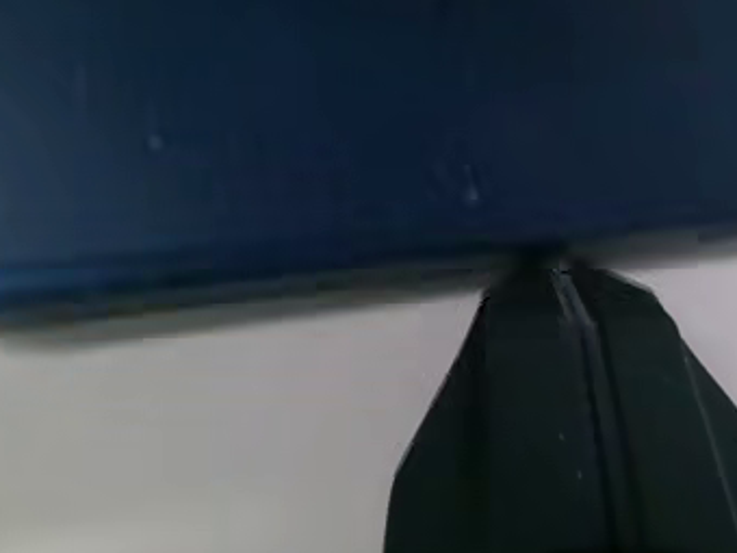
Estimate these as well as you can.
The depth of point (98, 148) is 84 mm.
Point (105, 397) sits 93 mm from the camera.
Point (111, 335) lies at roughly 95 mm from the camera.
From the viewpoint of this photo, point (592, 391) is 66 mm away.
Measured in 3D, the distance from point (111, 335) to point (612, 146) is 60 mm.
